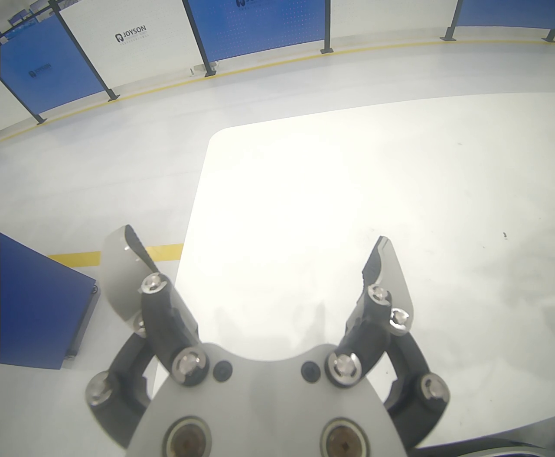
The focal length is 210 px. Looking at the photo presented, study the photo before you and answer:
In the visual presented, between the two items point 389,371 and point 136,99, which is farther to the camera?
point 136,99

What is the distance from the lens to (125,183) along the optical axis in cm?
166.9

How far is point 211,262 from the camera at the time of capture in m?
0.318

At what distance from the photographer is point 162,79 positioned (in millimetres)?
2747

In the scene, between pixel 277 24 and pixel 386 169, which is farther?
pixel 277 24

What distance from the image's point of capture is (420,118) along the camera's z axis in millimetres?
439

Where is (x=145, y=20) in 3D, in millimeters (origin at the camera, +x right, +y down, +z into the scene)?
(-1412, -2387, 2162)

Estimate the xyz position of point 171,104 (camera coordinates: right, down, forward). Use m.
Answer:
(-1.128, -1.442, 2.346)

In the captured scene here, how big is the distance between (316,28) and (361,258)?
318.1cm

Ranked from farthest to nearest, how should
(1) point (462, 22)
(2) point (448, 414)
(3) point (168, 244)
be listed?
(1) point (462, 22) → (3) point (168, 244) → (2) point (448, 414)

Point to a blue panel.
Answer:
(40, 316)

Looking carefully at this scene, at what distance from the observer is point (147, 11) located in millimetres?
2088

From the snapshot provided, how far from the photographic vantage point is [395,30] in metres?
2.273

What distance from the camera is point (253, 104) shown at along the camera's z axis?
2.009 meters

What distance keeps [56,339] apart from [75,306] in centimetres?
15.2

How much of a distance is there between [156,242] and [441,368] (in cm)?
140.1

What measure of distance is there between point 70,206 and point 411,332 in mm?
2319

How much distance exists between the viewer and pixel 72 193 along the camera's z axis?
173.4cm
